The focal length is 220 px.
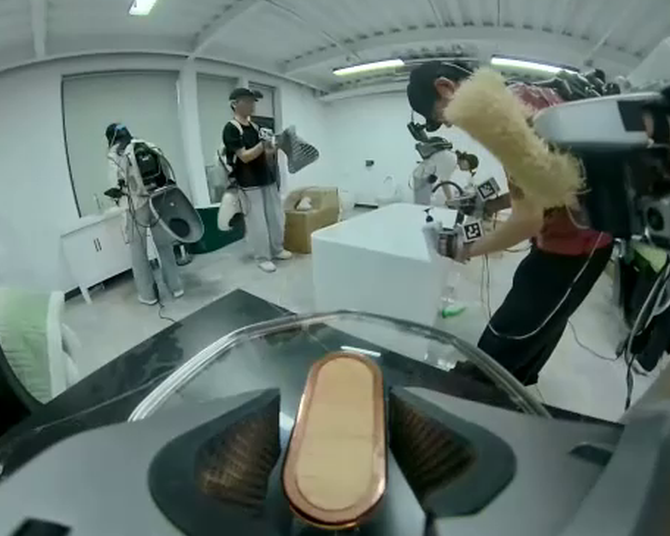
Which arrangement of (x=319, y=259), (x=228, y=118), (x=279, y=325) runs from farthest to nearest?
(x=228, y=118)
(x=319, y=259)
(x=279, y=325)

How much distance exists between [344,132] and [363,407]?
16.941ft

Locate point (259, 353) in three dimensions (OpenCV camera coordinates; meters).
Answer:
(-0.072, 0.081, 0.194)

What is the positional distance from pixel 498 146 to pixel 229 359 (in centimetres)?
25.5

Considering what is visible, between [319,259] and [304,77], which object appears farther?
[304,77]

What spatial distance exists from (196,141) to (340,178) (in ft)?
9.953

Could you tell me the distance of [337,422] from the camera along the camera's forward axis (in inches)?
2.66

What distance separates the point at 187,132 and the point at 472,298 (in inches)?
151.10

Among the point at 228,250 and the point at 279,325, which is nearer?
the point at 279,325

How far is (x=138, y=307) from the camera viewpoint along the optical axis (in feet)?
4.874

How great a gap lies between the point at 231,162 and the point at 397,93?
142.39 inches

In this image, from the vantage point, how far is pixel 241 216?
196.5cm

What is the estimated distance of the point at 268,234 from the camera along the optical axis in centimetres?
210.0

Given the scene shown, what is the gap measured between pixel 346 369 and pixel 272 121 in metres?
4.672

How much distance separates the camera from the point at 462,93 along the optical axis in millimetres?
92

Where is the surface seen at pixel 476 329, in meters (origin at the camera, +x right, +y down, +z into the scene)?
(0.917, 0.389, 1.249)

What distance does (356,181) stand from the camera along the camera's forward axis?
465.2 cm

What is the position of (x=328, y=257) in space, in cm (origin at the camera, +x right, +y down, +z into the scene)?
(-3.5, -5.5, 116.7)

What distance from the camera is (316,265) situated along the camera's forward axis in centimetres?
123.8

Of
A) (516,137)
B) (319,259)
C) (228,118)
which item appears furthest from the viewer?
(228,118)

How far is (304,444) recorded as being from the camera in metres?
0.060

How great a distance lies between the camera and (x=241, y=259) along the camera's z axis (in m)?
2.359

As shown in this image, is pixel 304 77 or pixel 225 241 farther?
pixel 304 77
